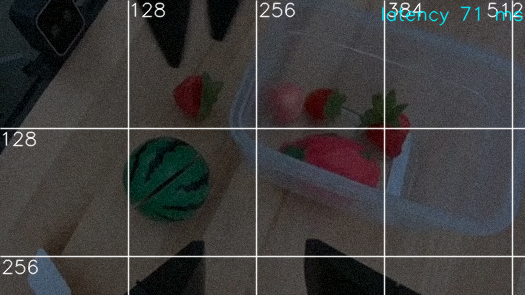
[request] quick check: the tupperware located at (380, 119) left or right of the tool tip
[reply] right
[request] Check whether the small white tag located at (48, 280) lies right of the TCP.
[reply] nope
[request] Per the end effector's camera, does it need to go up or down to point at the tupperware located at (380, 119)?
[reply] up
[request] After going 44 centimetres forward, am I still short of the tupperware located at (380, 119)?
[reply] nope
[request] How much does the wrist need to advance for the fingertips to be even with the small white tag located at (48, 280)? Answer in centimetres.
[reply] 11.5 centimetres
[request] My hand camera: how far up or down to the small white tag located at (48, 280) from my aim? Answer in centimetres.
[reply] down by 8.9 centimetres
